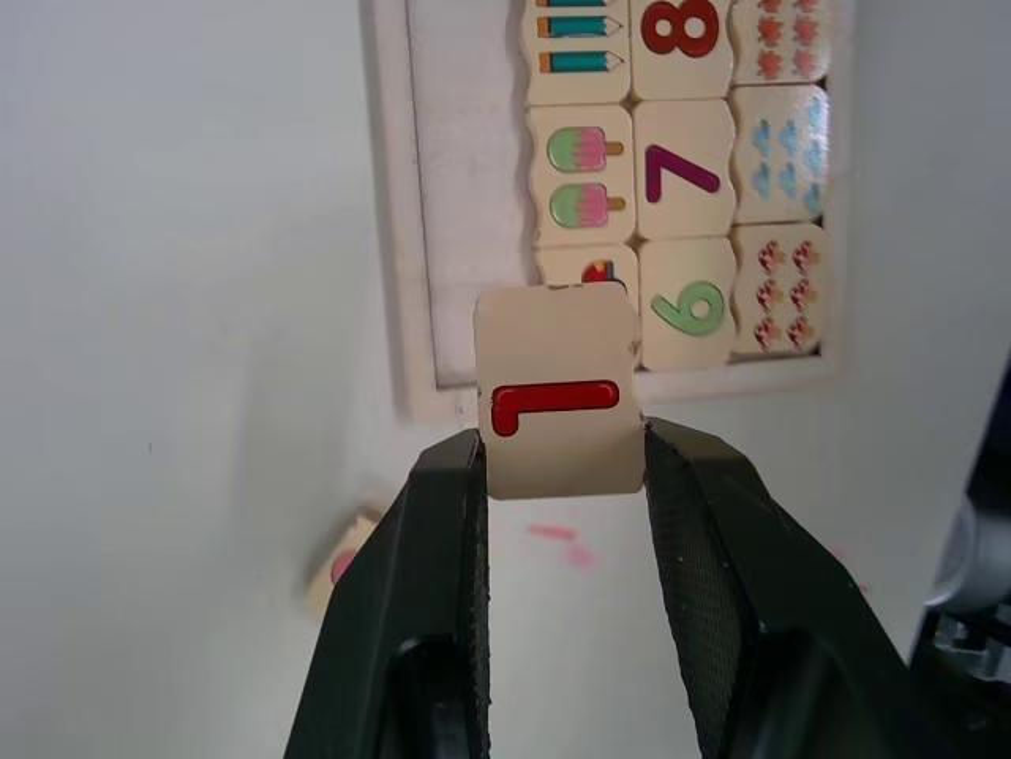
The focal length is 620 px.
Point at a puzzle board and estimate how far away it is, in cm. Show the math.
Position in the image: (479, 154)
Edges: (379, 211), (845, 211)
Apparent size = 845 - 379 = 466 px
Actual size ≈ 13.1 cm
Distance = focal length · actual size / apparent size = 620 · 13.1 / 466 = 17.4 cm
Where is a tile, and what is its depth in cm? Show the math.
Position in the image: (686, 275)
Edges: (687, 239), (687, 369)
Apparent size = 369 - 239 = 130 px
Actual size ≈ 3.6 cm
Distance = focal length · actual size / apparent size = 620 · 3.6 / 130 = 17.2 cm
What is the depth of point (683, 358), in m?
0.175
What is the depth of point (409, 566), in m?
0.065
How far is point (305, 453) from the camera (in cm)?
16.8
